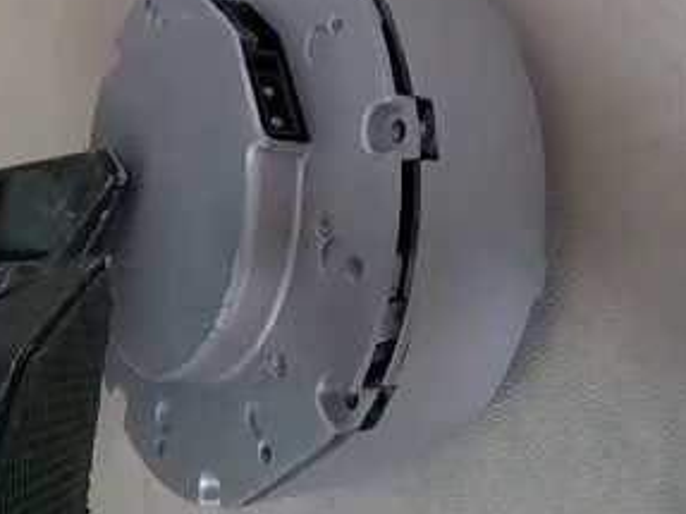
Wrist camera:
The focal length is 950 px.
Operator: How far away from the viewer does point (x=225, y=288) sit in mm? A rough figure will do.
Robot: 121 millimeters
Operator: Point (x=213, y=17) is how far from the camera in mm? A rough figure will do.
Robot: 127 millimeters
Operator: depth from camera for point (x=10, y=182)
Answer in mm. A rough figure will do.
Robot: 139 millimeters
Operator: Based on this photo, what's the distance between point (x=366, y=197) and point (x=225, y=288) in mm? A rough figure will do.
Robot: 23 millimeters
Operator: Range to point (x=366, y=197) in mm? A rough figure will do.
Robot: 110 millimeters
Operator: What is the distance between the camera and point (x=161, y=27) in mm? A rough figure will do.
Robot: 140 millimeters
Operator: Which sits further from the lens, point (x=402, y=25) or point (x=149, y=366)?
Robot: Point (x=149, y=366)
